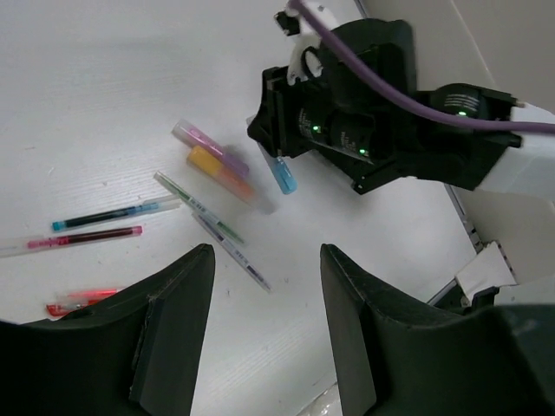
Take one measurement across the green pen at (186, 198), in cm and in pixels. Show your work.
Actual size ≈ 14.6 cm
Endpoints: (155, 173), (243, 244)
Size in pixels = √((243 − 155)² + (244 − 173)²) = 113 px
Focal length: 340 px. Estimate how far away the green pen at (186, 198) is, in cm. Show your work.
Depth = focal length × actual size / size in pixels = 340 × 14.6 / 113 = 43.9 cm
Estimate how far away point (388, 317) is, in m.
0.067
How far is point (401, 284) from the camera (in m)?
0.593
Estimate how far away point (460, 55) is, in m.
0.706
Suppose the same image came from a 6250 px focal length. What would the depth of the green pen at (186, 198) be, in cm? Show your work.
Depth = focal length × actual size / size in pixels = 6250 × 14.6 / 113 = 807.5 cm
